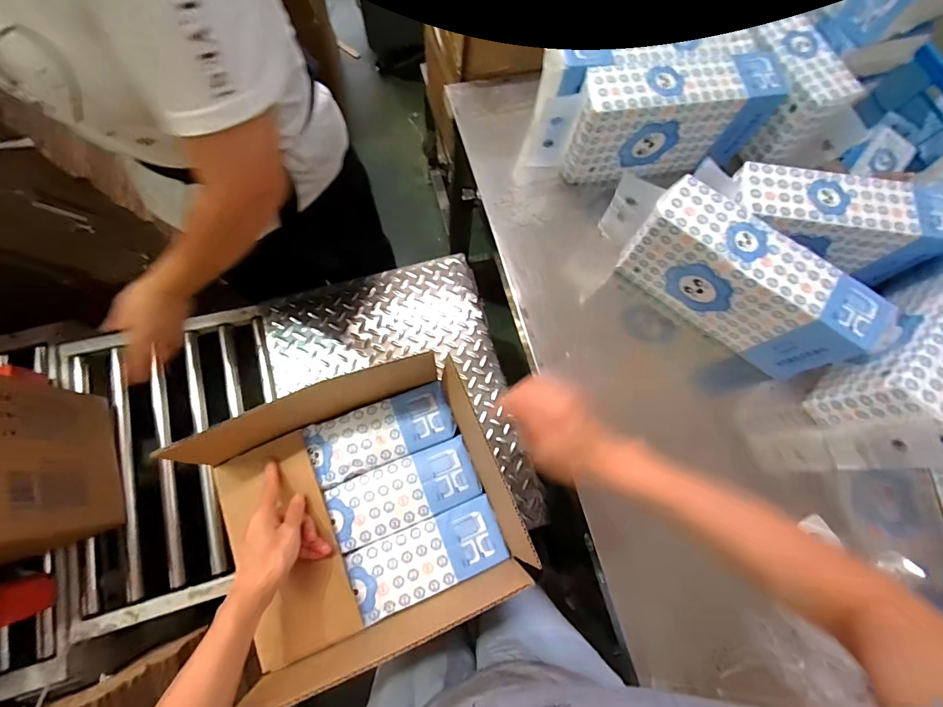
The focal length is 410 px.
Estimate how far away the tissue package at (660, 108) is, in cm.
73.5
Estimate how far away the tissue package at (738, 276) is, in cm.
64.6
